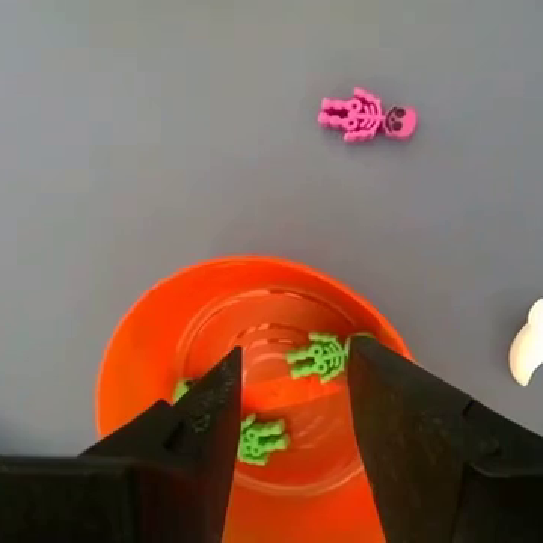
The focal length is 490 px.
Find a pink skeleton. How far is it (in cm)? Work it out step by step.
Location: (365, 116)
Opposite edges: (317, 115), (417, 115)
Apparent size = 417 - 317 = 100 px
True size ~ 3.5 cm
Distance from the camera = focal length * true size / apparent size = 490 * 3.5 / 100 = 17.1 cm
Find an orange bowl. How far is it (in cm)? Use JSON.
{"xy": [147, 340], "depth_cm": 18.8}
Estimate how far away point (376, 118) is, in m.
0.18
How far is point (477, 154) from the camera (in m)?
0.18
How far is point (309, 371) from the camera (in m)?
0.19
